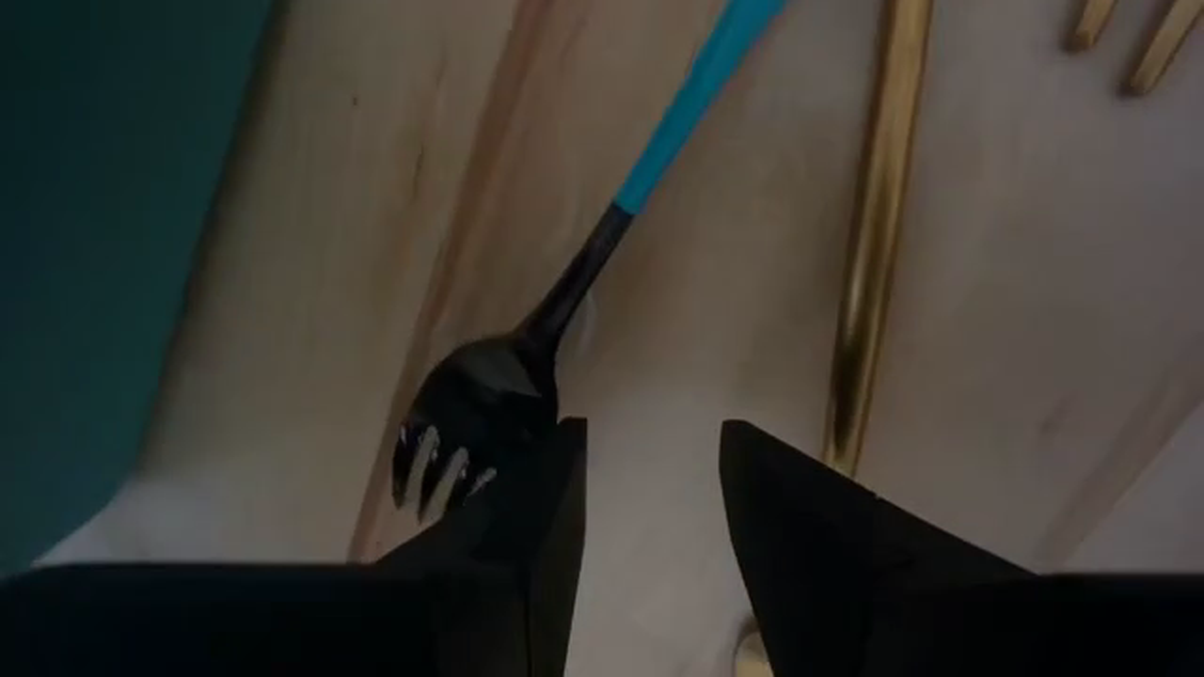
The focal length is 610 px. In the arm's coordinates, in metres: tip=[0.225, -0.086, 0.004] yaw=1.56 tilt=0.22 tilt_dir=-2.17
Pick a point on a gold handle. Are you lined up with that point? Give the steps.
Gold handle: pixel (875, 245)
Going straight down, the gripper lands at: (670, 422)
Gap right in the image ≈ 0.036 m
Gap up in the image ≈ 0.036 m
Image right, in the arm's axes = (cos(yaw), sin(yaw)) = (cos(1.56), sin(1.56)) = (0.011, 1.000)
Image up, in the arm's axes = (-sin(yaw), cos(yaw)) = (-1.000, 0.011)
Move = gap right × image right + gap up × image up = 0.036 × (0.011, 1.000) + 0.036 × (-1.000, 0.011) = (-0.036, 0.036) m
Goal = tip + move = (0.225, -0.086) + (-0.036, 0.036) = (0.189, -0.050) m
Length of the move = √((-0.036)² + 0.036²) = 0.051 m
Lined up (within 0.02 m)? 0.051 ≥ 0.02, so no
